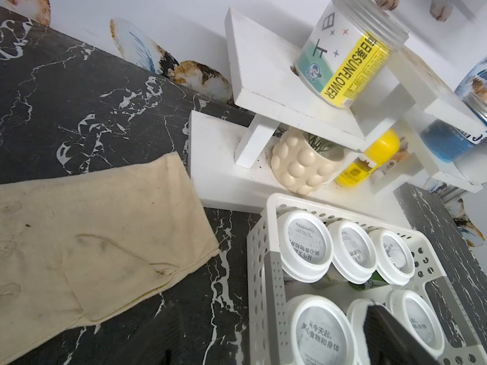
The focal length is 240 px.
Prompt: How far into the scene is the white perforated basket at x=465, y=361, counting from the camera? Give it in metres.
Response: Estimated at 0.327 m.

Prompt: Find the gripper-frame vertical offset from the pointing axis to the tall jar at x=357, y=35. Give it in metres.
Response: Target offset 0.099 m up.

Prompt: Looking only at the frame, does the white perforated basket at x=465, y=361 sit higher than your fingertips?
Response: No.

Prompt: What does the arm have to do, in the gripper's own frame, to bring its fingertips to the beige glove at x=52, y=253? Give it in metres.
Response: Shift 0.176 m to the left, 0.045 m down and 0.084 m forward.

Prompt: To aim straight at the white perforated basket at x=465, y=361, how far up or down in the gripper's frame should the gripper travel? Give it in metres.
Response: Target offset 0.263 m down.

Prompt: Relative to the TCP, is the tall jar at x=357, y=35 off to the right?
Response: Yes.

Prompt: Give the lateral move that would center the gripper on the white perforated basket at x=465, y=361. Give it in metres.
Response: Looks like 0.255 m to the right.

